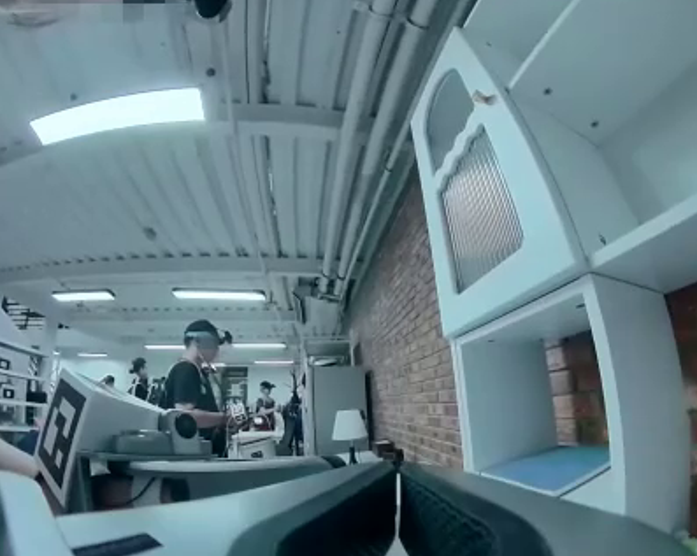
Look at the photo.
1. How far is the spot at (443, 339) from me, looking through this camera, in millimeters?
1082
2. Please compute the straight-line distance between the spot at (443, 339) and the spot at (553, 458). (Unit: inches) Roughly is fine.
31
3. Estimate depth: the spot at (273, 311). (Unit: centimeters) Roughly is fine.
377
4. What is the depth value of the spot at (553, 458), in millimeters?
291
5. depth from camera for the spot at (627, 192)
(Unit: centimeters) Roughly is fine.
31
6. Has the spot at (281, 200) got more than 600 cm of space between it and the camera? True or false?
False.
